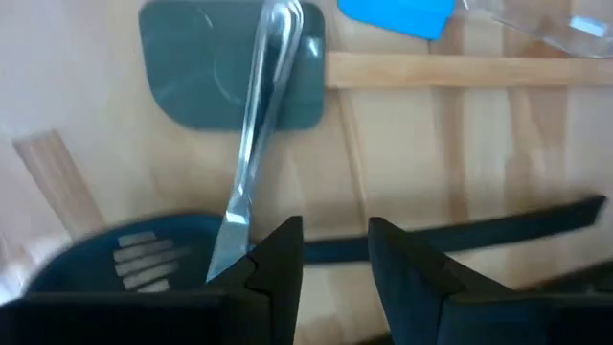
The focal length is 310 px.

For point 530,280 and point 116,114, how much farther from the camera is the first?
84 mm
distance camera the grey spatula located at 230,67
152 mm
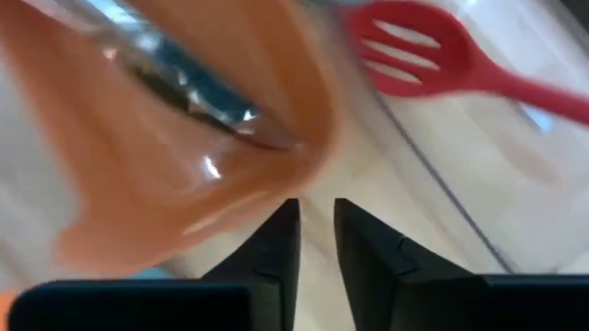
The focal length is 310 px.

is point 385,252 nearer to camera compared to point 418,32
Yes
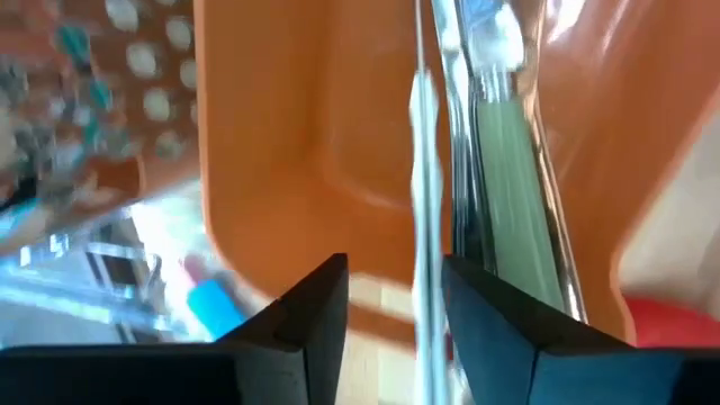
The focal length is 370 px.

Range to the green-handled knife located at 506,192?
106 mm
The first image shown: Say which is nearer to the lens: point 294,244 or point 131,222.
Point 294,244
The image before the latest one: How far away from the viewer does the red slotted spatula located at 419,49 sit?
181 mm
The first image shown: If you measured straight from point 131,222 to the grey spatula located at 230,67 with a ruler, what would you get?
94 mm
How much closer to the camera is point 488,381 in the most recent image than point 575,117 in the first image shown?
122 mm
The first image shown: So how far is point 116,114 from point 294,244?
130 mm
